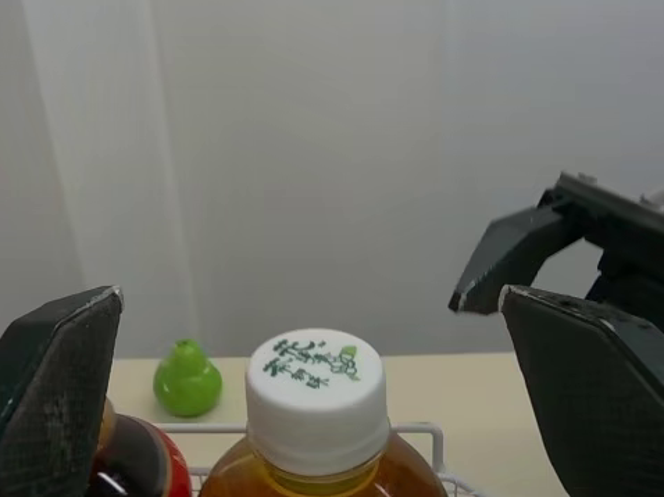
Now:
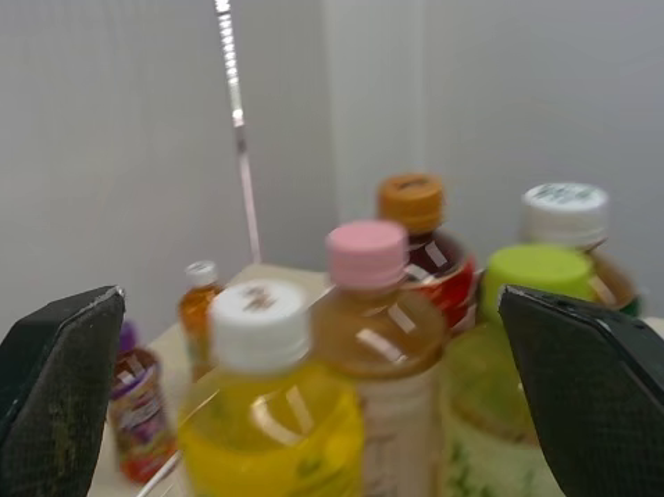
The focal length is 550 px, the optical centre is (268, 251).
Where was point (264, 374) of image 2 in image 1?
moved
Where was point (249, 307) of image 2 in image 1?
moved
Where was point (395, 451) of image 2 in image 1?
out of view
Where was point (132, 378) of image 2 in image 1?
out of view
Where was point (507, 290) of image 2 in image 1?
on the gripper
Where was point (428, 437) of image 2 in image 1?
out of view
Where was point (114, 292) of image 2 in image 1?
on the gripper
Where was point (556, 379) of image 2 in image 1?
on the gripper
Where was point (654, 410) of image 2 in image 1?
on the gripper
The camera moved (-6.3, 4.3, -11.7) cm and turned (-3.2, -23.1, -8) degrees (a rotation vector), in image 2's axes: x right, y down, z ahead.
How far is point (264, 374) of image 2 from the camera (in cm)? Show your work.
Same point in image 1: it moved, so can't triangulate
Depth by eye ≈ 17.2 cm
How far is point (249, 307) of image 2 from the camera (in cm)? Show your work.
Same point in image 1: it moved, so can't triangulate
Depth by eye ≈ 17.6 cm
